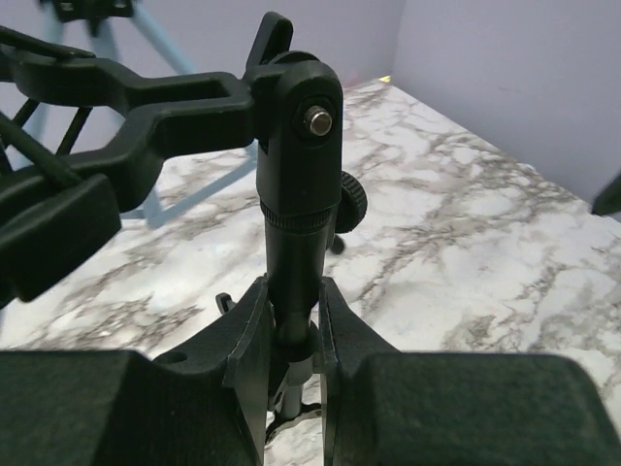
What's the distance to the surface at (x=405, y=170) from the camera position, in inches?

23.0

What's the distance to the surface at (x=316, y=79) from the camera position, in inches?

3.0

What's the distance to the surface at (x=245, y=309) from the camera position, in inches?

4.2

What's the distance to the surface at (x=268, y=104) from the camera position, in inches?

3.2

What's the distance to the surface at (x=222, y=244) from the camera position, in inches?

17.7

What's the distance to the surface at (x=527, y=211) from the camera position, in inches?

21.2

